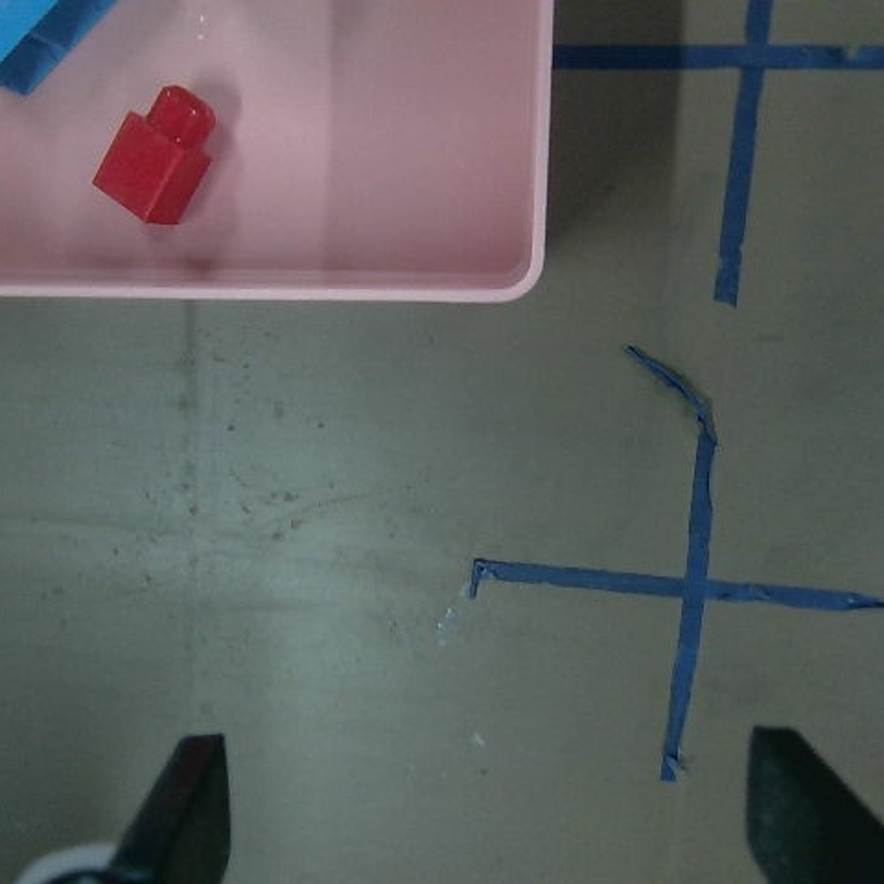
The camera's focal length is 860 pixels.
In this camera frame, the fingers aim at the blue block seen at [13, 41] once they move up.
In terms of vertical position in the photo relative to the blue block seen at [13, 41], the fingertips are further down.
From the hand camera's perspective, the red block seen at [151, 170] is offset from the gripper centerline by 15.3 cm up.
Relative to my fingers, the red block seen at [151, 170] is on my left.
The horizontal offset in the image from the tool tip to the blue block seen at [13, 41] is 19.0 cm left.
